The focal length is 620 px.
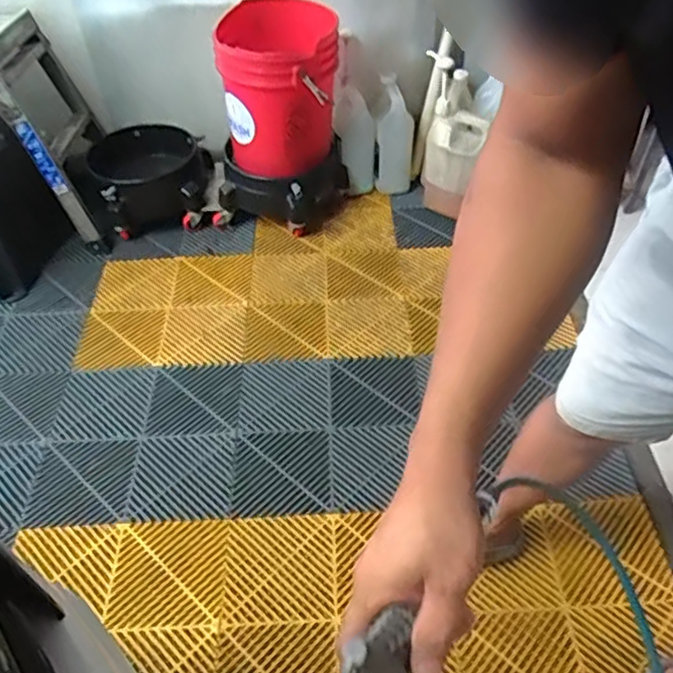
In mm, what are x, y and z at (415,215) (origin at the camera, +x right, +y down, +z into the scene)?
(226, -344, 1785)

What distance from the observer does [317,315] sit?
1.531m

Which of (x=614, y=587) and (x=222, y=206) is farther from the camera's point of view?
(x=222, y=206)

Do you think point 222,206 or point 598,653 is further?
point 222,206

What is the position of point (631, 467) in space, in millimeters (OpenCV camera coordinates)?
(570, 254, 1160)

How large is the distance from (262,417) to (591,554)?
27.50 inches

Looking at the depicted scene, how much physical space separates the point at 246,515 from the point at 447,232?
0.963m

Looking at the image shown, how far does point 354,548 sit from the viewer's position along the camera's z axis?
110.4 centimetres

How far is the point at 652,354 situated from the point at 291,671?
29.24 inches

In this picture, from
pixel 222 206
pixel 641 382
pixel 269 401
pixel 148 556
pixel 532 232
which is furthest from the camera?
pixel 222 206

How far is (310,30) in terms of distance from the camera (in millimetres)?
1481

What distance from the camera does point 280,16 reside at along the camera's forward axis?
4.926ft

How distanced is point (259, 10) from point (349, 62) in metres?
0.286

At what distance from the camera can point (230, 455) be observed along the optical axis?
4.120ft

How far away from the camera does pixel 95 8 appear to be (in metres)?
1.570

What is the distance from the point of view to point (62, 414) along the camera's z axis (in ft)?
4.424

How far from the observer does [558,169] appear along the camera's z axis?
1.268ft

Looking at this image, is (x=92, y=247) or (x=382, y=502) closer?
(x=382, y=502)

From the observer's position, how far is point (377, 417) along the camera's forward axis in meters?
1.312

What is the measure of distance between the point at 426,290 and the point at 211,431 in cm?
64.8

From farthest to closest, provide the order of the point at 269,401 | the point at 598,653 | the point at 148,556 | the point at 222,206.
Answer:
the point at 222,206
the point at 269,401
the point at 148,556
the point at 598,653

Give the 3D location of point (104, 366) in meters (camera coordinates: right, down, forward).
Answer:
(-0.538, 0.072, 1.452)

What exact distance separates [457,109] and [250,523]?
1199 mm
